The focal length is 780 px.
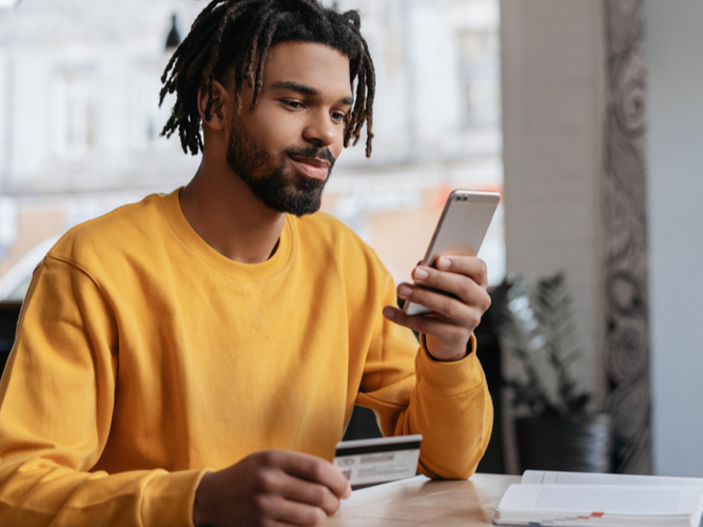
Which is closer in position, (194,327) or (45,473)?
(45,473)

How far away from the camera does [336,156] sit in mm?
1149

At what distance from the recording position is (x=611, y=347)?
117 inches

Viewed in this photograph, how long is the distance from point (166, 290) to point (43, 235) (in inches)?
147

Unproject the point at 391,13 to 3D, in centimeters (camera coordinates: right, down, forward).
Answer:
(20, -128, 400)

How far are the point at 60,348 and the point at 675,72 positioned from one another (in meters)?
2.69

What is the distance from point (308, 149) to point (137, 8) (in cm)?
367

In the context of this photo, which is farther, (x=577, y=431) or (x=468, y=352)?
(x=577, y=431)

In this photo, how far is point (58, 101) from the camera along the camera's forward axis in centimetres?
449

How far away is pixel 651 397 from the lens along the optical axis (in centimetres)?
292

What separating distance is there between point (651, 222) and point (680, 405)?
690 millimetres

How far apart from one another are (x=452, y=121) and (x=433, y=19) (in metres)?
0.53

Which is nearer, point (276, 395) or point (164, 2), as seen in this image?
point (276, 395)

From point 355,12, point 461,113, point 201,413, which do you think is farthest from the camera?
point 461,113

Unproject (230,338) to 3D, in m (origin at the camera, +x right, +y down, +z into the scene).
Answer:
(-0.16, 0.10, 1.05)

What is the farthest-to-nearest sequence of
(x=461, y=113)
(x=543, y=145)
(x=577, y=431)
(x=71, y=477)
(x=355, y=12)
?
(x=461, y=113), (x=543, y=145), (x=577, y=431), (x=355, y=12), (x=71, y=477)

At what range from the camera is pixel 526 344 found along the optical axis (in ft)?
9.58

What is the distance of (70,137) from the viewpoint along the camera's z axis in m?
4.53

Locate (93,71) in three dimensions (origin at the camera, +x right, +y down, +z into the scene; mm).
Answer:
(-1470, -1095, 4440)

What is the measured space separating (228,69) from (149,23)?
3504mm

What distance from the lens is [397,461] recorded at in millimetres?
780

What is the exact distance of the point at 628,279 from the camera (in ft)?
9.66

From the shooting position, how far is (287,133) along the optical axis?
1089mm
